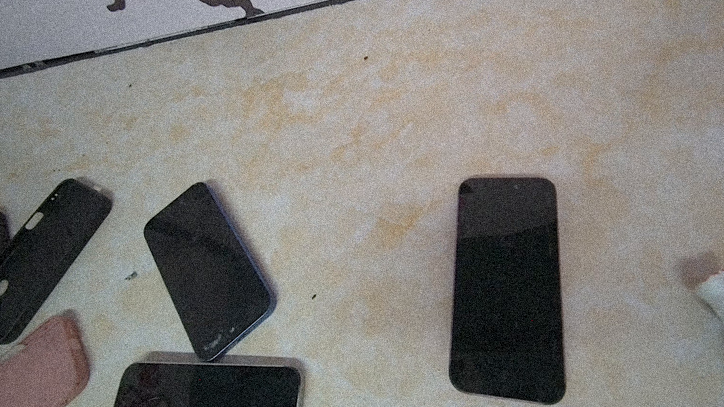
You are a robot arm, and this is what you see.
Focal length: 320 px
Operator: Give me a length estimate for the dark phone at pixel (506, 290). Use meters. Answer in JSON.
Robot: {"value_m": 0.146}
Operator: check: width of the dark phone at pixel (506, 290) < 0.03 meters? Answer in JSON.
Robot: {"value": false}
